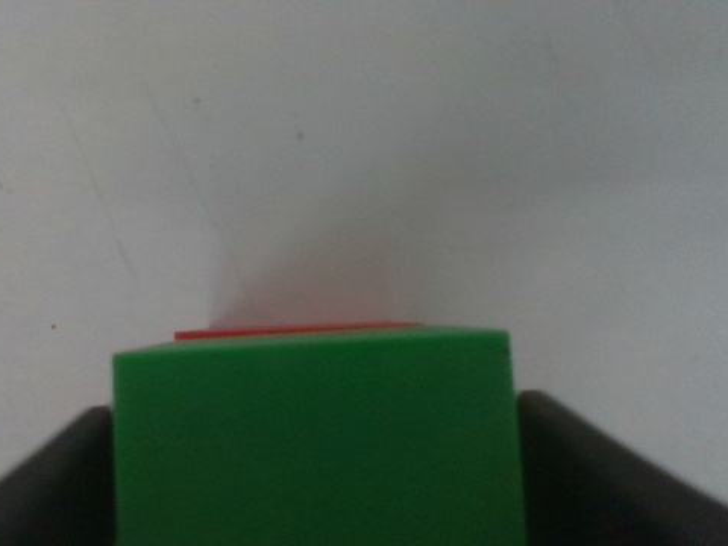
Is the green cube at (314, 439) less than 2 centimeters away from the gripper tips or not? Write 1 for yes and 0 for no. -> 0
